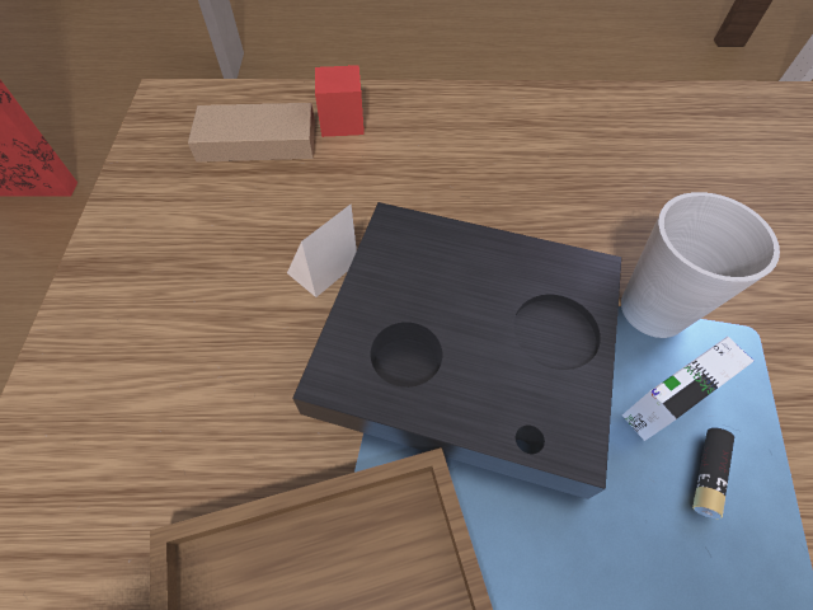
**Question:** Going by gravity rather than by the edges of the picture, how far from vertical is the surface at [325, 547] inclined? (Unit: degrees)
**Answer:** 90 degrees

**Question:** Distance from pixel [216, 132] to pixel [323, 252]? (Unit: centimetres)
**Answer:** 17.6 centimeters

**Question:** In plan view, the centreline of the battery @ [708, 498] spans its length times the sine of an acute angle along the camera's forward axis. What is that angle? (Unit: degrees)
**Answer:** 63 degrees

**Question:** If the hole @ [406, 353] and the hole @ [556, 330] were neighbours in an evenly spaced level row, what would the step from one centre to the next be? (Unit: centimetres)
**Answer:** 9.6 centimeters

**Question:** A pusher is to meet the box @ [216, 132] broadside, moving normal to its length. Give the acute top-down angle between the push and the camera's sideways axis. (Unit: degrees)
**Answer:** 85 degrees

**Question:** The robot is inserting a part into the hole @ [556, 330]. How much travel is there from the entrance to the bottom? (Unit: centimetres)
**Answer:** 0.8 centimeters

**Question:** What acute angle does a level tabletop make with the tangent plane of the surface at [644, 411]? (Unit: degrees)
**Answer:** 90 degrees

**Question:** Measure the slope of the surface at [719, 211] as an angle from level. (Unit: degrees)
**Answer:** 83 degrees

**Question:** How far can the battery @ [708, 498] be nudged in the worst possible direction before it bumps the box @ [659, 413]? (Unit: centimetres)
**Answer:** 1.5 centimeters

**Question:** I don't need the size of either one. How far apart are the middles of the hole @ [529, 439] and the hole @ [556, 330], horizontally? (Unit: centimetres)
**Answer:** 7.4 centimeters

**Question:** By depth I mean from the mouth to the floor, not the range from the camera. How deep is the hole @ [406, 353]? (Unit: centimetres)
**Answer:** 2.3 centimeters

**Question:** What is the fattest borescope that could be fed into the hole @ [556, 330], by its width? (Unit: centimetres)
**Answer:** 5.4 centimeters

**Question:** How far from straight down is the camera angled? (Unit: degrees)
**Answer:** 32 degrees

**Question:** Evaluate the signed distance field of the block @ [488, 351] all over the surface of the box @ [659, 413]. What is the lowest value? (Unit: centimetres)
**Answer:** 1.6 centimeters

